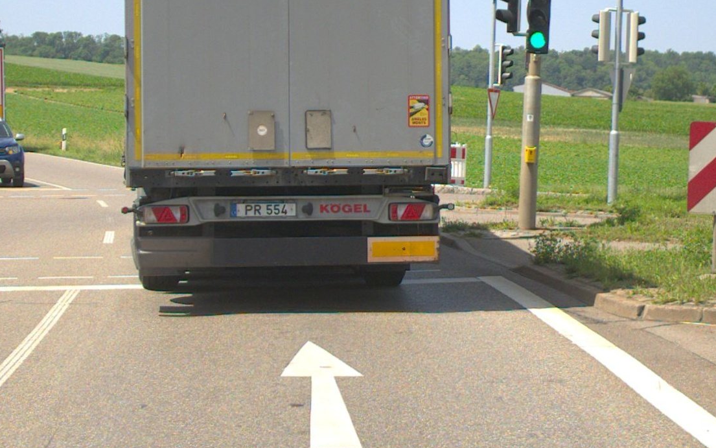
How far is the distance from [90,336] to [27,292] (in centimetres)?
391

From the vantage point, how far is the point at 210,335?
15.9 m

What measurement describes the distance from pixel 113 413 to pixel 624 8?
26546 millimetres

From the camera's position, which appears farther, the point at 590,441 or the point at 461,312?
the point at 461,312

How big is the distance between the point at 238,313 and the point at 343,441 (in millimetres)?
6721

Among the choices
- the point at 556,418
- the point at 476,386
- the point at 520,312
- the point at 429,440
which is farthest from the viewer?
the point at 520,312

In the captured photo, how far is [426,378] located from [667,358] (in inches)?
76.3

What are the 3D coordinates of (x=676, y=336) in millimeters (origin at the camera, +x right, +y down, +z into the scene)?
(2251, 785, 15754)

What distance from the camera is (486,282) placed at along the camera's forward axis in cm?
2050

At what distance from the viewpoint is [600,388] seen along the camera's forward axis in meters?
13.1

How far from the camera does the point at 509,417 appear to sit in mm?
11821

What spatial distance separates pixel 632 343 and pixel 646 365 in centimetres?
122

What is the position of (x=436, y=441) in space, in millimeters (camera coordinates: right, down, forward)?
(384, 1057, 10916)

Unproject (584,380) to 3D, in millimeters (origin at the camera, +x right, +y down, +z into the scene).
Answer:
(1361, 932, 13377)

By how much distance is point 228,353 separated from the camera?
14.7m

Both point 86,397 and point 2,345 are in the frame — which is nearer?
point 86,397

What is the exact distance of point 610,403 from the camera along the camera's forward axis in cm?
1242

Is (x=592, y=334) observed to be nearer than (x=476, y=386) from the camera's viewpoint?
No

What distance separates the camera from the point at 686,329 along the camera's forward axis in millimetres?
16039

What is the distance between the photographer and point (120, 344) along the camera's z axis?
49.3 feet

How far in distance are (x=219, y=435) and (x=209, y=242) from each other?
641 cm

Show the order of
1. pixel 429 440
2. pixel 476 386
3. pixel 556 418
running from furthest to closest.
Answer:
pixel 476 386 → pixel 556 418 → pixel 429 440

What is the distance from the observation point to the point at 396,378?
13.3 meters
